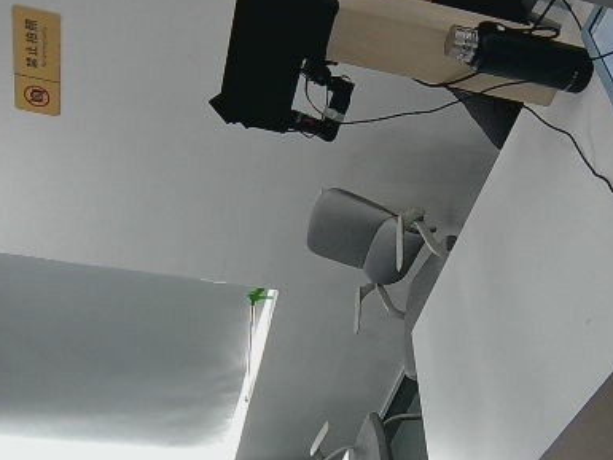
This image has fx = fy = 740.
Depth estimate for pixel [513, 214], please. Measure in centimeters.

The depth is 130.5cm.

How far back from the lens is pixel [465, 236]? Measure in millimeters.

Around 1516mm.

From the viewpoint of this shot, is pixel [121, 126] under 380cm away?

Yes

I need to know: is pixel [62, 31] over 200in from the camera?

No

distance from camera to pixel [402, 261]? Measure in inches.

98.9in or so.

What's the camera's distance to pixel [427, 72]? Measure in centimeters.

Looks like 118.9cm.

